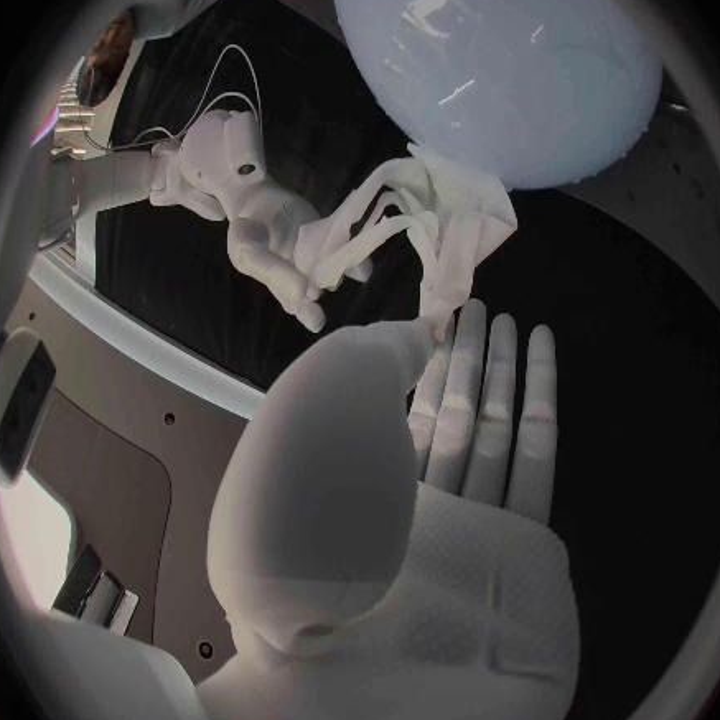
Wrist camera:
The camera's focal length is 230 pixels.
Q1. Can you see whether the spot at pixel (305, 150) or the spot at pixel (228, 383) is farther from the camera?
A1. spot at pixel (228, 383)

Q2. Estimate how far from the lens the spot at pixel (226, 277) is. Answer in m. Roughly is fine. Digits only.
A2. 1.1

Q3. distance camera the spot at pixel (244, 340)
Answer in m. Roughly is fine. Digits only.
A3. 1.4

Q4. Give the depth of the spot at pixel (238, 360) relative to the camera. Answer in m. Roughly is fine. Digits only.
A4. 1.5

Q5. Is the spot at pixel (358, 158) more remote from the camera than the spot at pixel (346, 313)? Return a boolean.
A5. False

